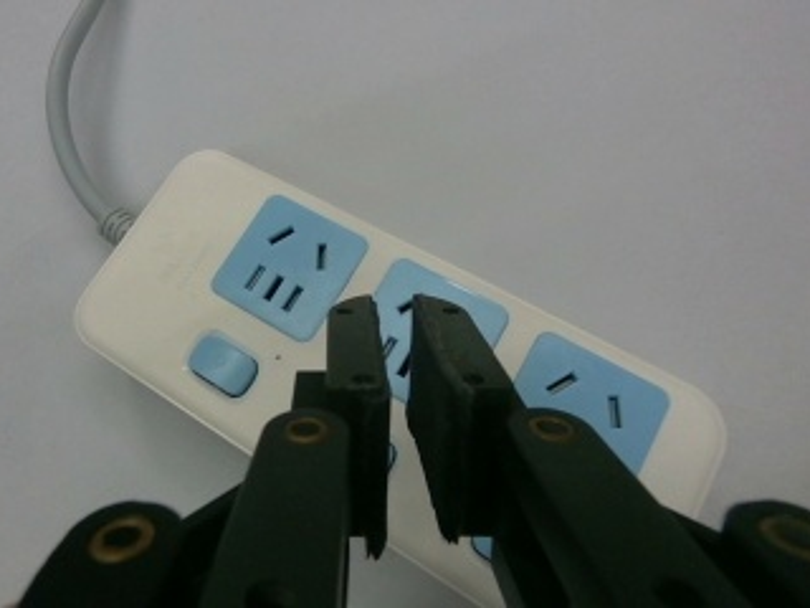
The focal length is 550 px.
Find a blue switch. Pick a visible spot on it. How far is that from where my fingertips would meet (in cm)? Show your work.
Where the fingertips would meet: at (396, 340), depth ≈ 11.4 cm
Blue switch: at (224, 363), depth ≈ 14.6 cm
Ahead = object depth − fingertip depth = 14.6 − 11.4 = 3.2 cm
Right of the fingertips ≈ -4.3 cm
Down from the fingertips ≈ 0.8 cm
Distance = √(ahead² + right² + down²) = √(3.2² + (-4.3)² + 0.8²) = 5.4 cm
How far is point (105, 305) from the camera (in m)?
0.16
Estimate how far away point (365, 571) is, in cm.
15.3
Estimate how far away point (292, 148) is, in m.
0.20
